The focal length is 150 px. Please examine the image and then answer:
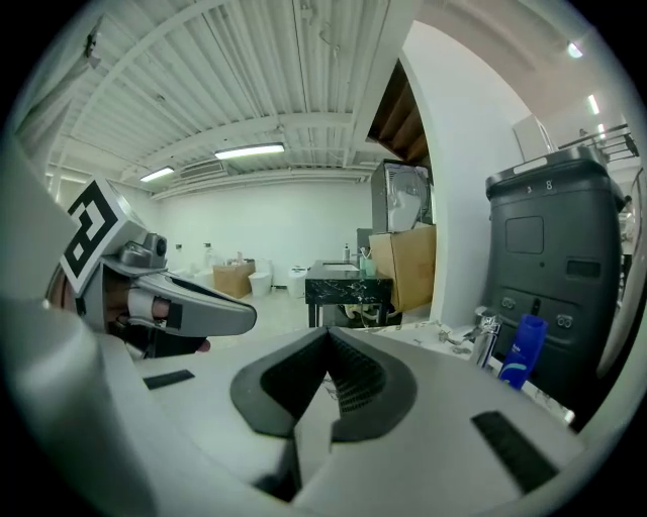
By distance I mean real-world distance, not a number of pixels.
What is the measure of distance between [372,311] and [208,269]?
3.757 meters

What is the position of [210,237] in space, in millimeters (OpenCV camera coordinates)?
(-2899, -377, 3252)

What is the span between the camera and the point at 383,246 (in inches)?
35.61

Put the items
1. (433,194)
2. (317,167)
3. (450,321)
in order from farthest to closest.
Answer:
(317,167), (433,194), (450,321)

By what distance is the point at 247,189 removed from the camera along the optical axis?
3226mm

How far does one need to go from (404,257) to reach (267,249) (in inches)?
121.56

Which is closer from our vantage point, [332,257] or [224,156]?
[224,156]

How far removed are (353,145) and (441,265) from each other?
2311 millimetres

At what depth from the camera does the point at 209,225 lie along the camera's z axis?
3.239 m

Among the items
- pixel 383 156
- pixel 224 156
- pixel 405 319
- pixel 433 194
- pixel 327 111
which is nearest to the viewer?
pixel 405 319

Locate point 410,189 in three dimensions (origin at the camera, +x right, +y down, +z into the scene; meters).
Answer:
(0.906, -0.693, 1.472)

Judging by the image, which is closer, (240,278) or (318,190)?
(240,278)

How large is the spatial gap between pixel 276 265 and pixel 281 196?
1558mm

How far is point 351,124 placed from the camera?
5.510 feet

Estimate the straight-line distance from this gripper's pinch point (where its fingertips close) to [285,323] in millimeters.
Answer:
2197

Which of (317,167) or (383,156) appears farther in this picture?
(317,167)

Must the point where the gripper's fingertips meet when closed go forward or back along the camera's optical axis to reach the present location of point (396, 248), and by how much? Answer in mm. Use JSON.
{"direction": "forward", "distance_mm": 667}

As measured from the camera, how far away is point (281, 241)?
330.4cm

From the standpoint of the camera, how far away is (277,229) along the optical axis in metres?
3.289

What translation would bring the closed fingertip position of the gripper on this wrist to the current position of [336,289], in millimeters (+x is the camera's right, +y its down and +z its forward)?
(55, 149, 727)

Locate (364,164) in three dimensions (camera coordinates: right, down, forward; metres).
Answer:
(0.696, -1.680, 2.608)

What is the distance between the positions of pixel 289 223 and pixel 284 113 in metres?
2.105

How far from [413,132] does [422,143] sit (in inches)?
7.22

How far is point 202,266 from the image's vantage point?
3.262 meters

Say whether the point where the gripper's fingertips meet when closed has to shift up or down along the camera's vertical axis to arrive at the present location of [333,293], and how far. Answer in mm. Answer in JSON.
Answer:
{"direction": "down", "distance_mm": 173}

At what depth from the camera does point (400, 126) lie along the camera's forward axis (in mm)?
1608

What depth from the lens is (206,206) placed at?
321.4 cm
